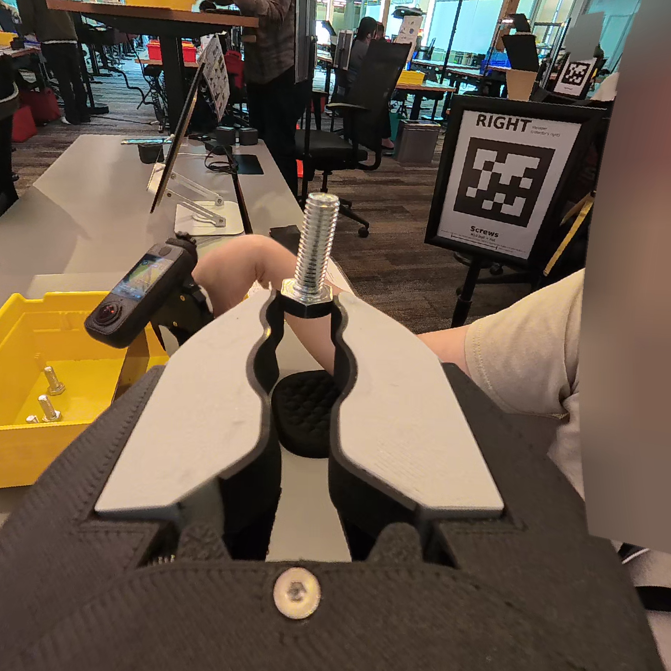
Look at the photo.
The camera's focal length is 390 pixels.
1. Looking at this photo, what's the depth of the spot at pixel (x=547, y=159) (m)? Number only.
0.724
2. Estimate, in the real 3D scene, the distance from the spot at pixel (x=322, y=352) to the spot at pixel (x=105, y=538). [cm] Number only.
39.7
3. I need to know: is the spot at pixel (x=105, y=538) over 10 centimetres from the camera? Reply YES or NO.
NO.
